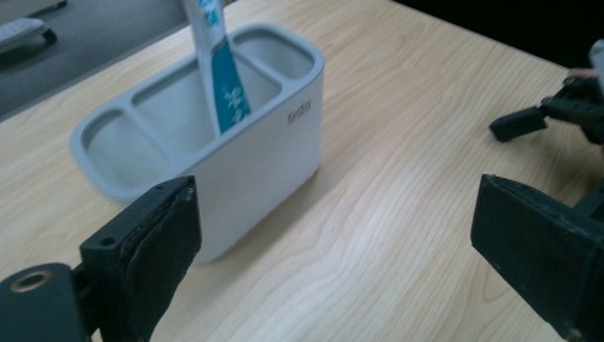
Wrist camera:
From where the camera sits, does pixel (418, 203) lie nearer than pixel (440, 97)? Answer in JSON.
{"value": true}

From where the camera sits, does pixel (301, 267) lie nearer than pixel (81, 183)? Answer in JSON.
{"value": true}

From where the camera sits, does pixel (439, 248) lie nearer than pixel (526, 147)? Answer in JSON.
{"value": true}

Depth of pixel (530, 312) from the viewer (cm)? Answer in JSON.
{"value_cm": 21.1}

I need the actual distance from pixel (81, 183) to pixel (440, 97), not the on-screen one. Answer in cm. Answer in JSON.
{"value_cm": 37.0}

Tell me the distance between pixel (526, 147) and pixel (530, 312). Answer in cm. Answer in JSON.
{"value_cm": 15.2}

